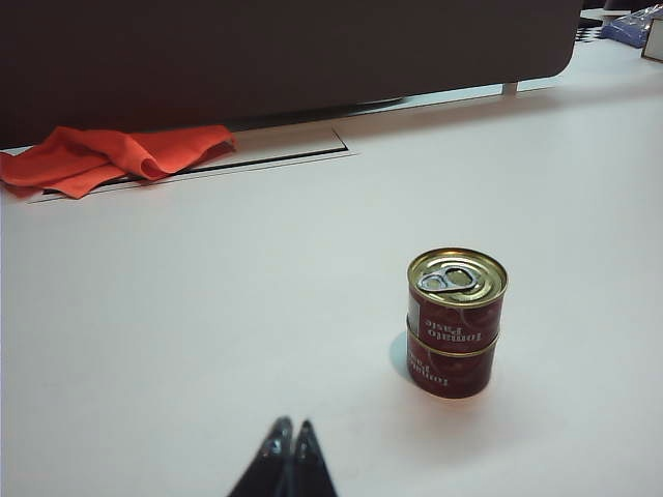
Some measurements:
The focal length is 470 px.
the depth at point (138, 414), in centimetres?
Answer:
Somewhere near 28.7 cm.
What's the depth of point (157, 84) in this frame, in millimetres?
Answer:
639 mm from the camera.
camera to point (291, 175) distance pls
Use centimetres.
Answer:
About 57.0 cm.
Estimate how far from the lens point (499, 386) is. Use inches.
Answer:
I'd estimate 11.4 in.
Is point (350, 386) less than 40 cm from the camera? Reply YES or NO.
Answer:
YES
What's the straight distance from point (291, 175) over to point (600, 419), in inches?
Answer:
Around 16.2 in, point to point.
